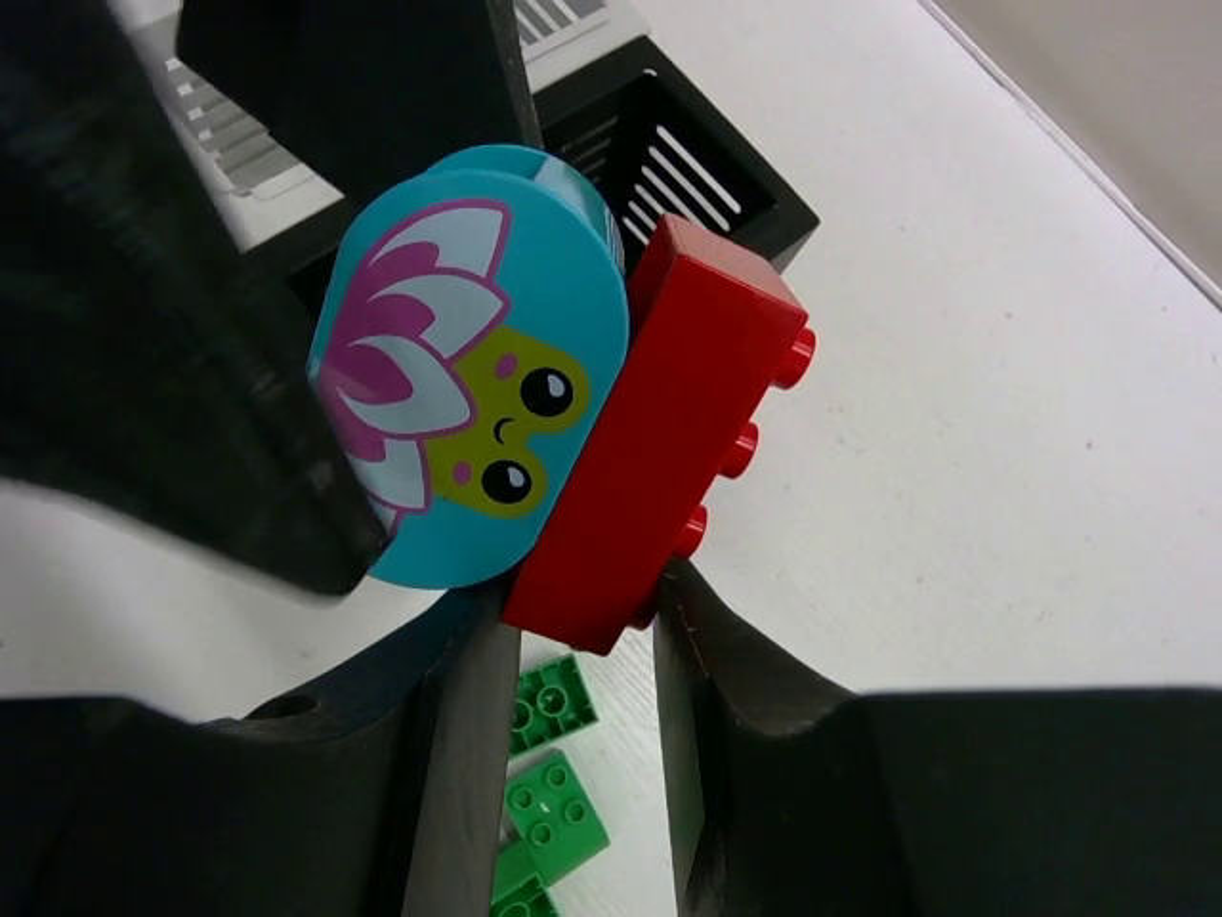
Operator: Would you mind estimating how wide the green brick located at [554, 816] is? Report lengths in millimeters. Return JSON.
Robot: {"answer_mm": 31}
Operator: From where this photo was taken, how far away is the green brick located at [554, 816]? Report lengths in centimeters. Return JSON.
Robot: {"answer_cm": 31}
